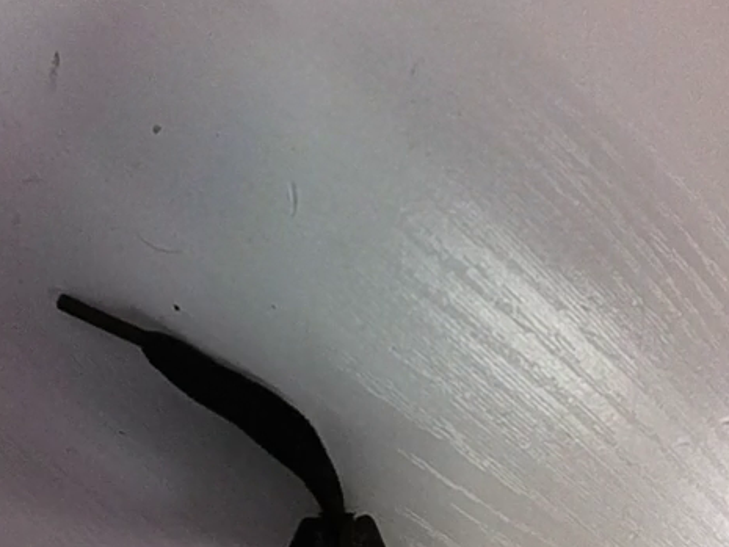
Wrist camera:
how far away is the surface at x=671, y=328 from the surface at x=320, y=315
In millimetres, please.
67
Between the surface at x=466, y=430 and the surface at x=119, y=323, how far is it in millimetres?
64
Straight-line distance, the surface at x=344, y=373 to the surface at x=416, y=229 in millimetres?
27
